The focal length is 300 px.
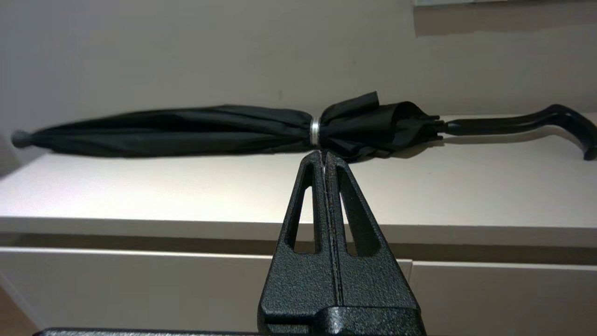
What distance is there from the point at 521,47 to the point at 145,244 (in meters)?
0.609

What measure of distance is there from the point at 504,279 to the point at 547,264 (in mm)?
42

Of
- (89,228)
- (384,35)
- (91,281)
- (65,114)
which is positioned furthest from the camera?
(65,114)

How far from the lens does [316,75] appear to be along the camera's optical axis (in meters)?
0.532

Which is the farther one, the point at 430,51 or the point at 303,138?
the point at 430,51

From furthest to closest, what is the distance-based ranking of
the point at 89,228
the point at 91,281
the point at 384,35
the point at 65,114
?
1. the point at 65,114
2. the point at 384,35
3. the point at 91,281
4. the point at 89,228

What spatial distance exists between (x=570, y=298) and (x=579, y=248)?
65 millimetres

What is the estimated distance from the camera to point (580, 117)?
1.302ft

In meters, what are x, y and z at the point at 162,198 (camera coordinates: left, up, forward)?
(0.159, -0.030, 0.350)

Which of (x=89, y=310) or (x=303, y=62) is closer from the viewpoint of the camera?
(x=89, y=310)

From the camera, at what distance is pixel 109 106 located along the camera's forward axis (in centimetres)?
60.7

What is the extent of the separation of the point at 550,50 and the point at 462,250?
0.391 meters

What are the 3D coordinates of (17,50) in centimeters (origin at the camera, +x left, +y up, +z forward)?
(53.2, 23.1, 56.8)

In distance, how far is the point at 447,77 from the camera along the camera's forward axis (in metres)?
0.508

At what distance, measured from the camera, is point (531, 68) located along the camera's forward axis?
1.594ft

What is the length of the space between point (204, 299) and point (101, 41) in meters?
0.489

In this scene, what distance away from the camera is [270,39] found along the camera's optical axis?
50.9cm

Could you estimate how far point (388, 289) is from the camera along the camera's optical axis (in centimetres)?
7.3

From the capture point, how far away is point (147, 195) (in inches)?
14.07

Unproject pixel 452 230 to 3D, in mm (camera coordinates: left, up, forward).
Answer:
(-146, -55, 287)

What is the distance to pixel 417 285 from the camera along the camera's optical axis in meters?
0.329

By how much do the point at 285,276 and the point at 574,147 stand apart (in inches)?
19.04

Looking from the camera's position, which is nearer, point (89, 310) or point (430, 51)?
point (89, 310)
